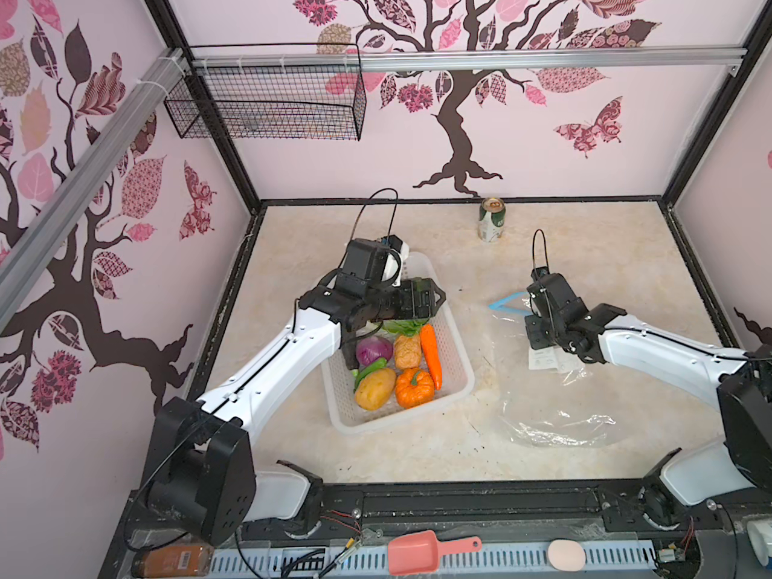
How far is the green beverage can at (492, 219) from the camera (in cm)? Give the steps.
Real size ≈ 12.3 cm
Opposite edges: (488, 242), (495, 196)
Apparent size = √((495 − 488)² + (242 − 196)²) = 47 px
Focal length ≈ 440 px
Depth = focal length × real size ÷ apparent size = 440 × 12.3 ÷ 47 = 115.1 cm
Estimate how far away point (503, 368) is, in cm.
92.8
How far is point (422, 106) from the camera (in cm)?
106.2
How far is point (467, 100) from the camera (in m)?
1.051
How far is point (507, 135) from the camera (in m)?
1.141
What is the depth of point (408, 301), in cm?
74.1
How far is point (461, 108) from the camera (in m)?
1.067
